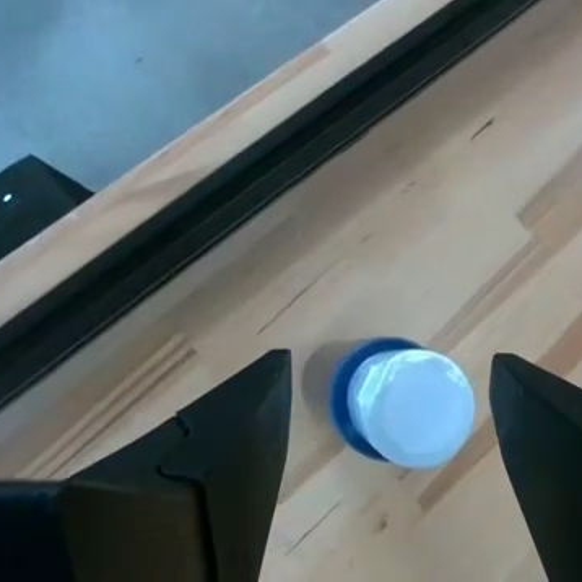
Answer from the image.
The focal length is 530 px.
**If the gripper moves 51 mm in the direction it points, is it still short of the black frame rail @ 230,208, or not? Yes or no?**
Yes.

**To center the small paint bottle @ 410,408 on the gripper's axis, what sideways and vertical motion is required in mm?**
Right by 4 mm, down by 10 mm.

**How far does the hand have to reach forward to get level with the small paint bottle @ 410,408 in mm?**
Approx. 7 mm.

